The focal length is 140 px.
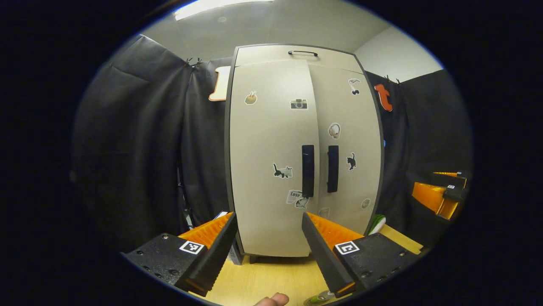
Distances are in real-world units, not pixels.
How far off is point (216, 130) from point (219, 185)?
1.172 ft

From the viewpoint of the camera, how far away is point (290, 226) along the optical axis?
0.327 meters

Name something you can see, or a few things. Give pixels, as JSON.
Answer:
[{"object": "wooden table", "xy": [263, 280]}, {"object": "bottle", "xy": [321, 297]}]

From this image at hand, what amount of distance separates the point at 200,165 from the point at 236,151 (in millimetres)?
491

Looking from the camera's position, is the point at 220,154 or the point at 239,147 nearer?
the point at 239,147

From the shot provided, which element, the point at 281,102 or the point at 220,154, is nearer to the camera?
the point at 281,102

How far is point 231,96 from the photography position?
0.369 meters

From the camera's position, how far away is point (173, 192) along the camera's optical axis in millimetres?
583

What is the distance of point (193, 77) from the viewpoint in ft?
2.275

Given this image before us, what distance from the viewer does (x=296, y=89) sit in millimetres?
300

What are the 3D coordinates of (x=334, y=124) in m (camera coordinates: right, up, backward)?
(0.165, 0.088, -0.314)

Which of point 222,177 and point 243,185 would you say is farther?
point 222,177

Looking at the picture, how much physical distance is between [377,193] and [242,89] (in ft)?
1.881

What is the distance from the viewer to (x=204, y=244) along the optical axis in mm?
70

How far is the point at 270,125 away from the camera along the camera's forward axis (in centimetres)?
32.6

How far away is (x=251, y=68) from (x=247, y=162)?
331 mm

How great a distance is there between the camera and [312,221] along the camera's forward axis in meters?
0.120

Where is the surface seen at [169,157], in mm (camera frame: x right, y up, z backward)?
(-541, -15, -574)
